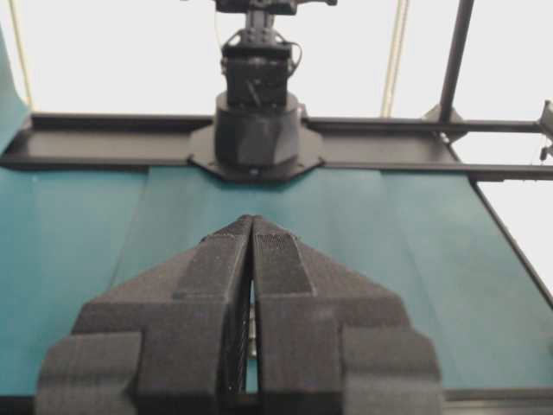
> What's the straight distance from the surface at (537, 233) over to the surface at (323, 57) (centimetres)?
48.4 centimetres.
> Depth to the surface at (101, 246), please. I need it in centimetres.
60.5 centimetres.
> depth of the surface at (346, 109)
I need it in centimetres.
104.4 centimetres.
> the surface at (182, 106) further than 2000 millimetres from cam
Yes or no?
No.
